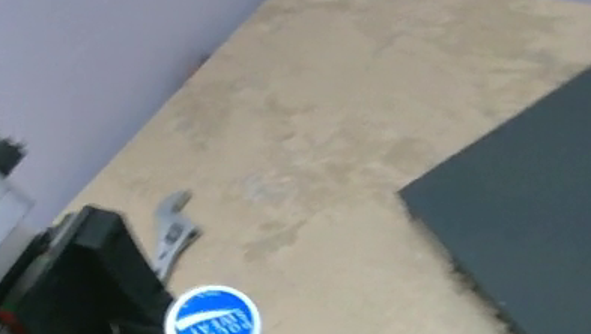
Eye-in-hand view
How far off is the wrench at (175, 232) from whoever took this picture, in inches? 27.6 in.
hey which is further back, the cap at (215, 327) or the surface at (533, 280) The surface at (533, 280).
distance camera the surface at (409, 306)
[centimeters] 56.5 cm.
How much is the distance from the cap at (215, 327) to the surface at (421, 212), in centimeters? 39.9 cm.
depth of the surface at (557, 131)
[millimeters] 575 mm.
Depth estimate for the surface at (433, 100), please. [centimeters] 70.6 cm.
